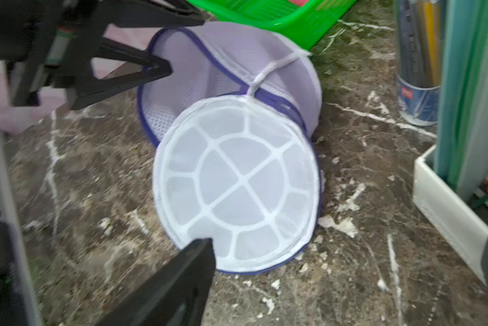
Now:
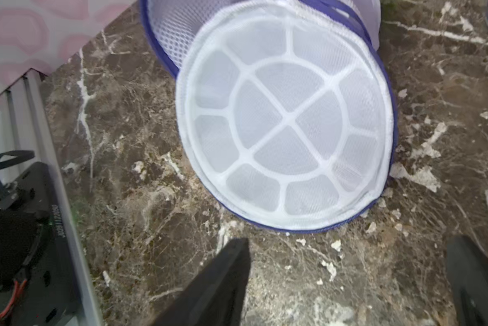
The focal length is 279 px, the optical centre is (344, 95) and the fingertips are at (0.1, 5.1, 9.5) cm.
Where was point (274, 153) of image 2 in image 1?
[229, 207]
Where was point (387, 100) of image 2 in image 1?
[314, 167]
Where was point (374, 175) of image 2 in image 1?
[305, 224]
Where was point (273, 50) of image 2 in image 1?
[234, 129]
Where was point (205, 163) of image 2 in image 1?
[171, 216]
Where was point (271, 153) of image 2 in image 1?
[226, 208]
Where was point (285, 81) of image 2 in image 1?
[242, 151]
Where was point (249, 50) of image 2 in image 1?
[216, 129]
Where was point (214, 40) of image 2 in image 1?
[190, 121]
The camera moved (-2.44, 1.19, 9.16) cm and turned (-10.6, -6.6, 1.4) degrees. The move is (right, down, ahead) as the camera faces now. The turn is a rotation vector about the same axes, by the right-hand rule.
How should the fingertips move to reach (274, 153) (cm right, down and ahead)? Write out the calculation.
In image 1: (229, 207)
Lens distortion: small
With the camera's turn undone = (229, 207) rotated by (10.6, 6.6, -1.4) degrees = (272, 150)
Shift in y = 150 − 153 = -3 px, too small to triangulate
Estimated depth ≈ 23.1 cm
Right of the camera ≈ -5.8 cm
Down from the camera ≈ 4.4 cm
Offset = (right, down, depth) − fingertips = (-5.8, 4.4, 23.1) − (0.1, 5.1, 9.5) = (-5.9, -0.7, 13.6) cm
Between the fingers? no
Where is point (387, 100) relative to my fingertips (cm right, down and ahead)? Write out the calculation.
In image 1: (314, 167)
Lens distortion: small
With the camera's turn undone = (314, 167) rotated by (10.6, 6.6, -1.4) degrees = (348, 114)
Shift in x = 348 − 387 = -39 px
Pixels from centre = 348 − 344 = 4 px
Depth = (focal length × move right − pixels from centre × move ahead) ÷ shift = (279 × (-2.44) − 4 × 9.16) ÷ (-39) = (-680.76 − 36.64) ÷ (-39) = -717.4 ÷ (-39) = 18.4 cm
Right of the camera = (x − centre x) × depth ÷ focal length = (387 − 344) × 18.4 ÷ 279 = 2.8 cm
Down from the camera = (y − centre y) × depth ÷ focal length = (100 − 95) × 18.4 ÷ 279 = 0.3 cm
Offset = (right, down, depth) − fingertips = (2.8, 0.3, 18.4) − (0.1, 5.1, 9.5) = (2.7, -4.8, 8.9) cm
Between the fingers? no
